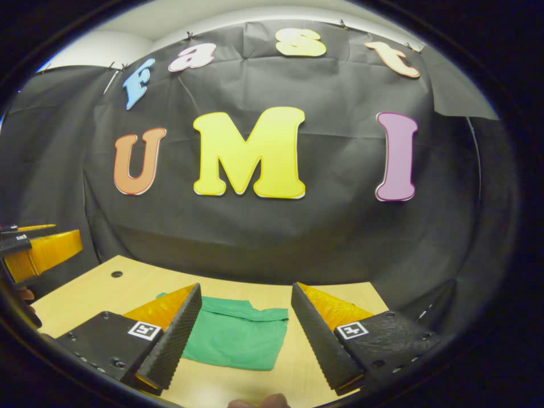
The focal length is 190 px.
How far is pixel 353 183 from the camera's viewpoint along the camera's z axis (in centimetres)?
49.9

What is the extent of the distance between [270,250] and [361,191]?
1.154ft

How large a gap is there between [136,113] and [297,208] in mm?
805

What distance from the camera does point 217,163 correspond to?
525 mm

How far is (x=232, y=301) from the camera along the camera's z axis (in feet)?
1.553

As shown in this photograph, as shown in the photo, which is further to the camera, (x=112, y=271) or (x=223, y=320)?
(x=112, y=271)

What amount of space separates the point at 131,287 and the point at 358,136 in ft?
3.109

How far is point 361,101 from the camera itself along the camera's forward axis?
46.4cm

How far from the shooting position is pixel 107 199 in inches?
21.93

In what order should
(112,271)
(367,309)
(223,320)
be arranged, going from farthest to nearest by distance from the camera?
(112,271)
(367,309)
(223,320)

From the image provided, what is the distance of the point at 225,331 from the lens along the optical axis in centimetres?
33.7

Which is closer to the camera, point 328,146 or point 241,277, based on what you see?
point 328,146

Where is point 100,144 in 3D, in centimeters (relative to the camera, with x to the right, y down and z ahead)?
(-83.3, -35.6, 53.8)

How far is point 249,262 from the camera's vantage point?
568 mm

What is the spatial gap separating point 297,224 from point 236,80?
1.984ft

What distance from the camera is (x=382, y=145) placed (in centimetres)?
46.8

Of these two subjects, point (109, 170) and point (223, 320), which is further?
point (109, 170)

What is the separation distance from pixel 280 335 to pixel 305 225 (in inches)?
14.28

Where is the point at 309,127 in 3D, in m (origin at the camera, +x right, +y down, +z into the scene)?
(0.120, -0.261, 0.492)

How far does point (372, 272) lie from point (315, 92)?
0.742 meters

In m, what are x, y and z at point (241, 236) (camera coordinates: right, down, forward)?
(-0.095, 0.113, 0.547)

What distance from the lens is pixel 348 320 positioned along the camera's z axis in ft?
0.252

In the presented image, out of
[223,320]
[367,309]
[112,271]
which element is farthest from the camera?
[112,271]
